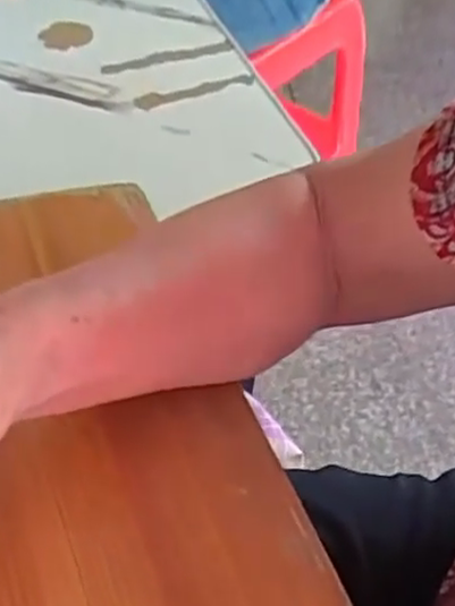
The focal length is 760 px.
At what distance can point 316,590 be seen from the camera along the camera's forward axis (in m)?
0.288

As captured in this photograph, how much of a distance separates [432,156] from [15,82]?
0.369 m

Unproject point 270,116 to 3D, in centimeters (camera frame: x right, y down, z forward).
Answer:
(2.8, -12.7, 56.9)

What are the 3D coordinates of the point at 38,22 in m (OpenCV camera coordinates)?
(-0.162, -0.234, 0.677)

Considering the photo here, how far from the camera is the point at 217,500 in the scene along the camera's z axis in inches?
12.37

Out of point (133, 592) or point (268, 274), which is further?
point (268, 274)

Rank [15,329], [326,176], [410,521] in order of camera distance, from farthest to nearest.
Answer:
[410,521] > [326,176] > [15,329]

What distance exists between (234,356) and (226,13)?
806 mm

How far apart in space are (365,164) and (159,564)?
199 millimetres

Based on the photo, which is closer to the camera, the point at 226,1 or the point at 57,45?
the point at 57,45

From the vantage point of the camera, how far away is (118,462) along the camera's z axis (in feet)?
1.042

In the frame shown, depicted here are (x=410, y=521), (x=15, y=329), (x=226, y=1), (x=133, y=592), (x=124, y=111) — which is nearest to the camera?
(x=15, y=329)

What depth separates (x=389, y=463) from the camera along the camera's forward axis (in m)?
1.212

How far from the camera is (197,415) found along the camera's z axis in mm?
338

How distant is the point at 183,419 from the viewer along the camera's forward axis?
0.335 m

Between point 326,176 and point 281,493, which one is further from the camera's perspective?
point 326,176

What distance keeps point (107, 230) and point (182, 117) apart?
0.573 feet

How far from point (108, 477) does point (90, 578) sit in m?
0.045

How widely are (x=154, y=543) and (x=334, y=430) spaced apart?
38.51 inches

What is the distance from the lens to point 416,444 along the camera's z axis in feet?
4.051

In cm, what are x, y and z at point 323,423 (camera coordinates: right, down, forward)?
(15.5, 19.8, 125.3)

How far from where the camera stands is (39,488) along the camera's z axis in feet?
1.004

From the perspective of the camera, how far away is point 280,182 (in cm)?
37.9
